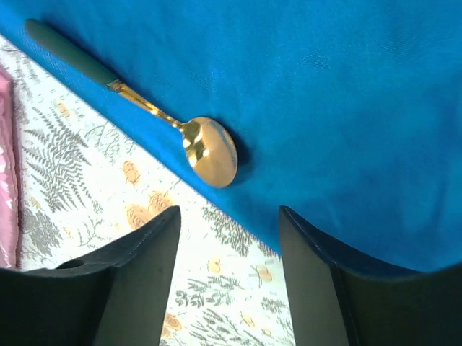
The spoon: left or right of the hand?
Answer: left
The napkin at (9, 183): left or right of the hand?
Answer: left
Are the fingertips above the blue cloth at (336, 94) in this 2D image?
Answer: no
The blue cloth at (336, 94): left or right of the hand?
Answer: right
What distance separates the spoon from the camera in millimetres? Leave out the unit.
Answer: 164
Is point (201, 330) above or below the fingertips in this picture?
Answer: below
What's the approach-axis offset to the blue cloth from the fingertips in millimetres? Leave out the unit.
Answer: 32
